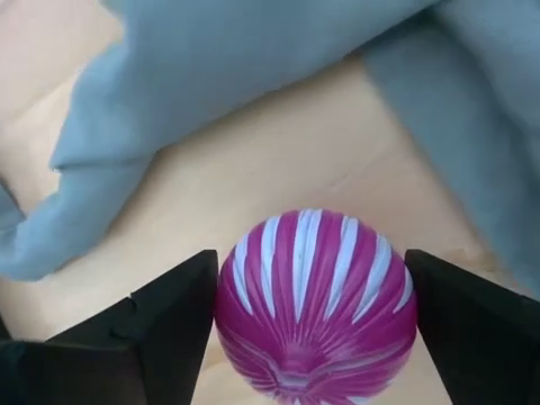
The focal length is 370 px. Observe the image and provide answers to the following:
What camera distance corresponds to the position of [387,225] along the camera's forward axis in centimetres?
13.1

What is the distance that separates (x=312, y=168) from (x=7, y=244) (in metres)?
0.132

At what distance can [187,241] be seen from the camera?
0.505 feet

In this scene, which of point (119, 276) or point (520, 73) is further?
point (119, 276)

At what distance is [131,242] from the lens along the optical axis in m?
0.161

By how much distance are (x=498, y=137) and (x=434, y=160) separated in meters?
0.020

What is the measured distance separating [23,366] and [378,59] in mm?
121

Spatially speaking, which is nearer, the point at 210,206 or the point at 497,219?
the point at 497,219

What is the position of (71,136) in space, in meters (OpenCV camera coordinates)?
(-0.071, -0.024, 0.132)

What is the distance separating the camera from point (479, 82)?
10.4 centimetres

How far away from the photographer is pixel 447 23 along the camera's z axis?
0.100m

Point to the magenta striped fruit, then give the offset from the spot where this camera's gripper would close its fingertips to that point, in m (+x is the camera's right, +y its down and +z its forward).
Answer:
(315, 295), offset (-0.004, 0.000, -0.030)

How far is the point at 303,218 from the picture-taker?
0.092 metres

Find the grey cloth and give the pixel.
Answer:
(504, 125)

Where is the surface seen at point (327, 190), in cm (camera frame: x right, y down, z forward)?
(2.2, -0.4, 13.6)

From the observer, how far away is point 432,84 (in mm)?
112

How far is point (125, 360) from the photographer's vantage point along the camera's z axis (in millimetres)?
56

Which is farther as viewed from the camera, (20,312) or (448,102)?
(20,312)

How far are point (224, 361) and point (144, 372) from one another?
0.102 meters
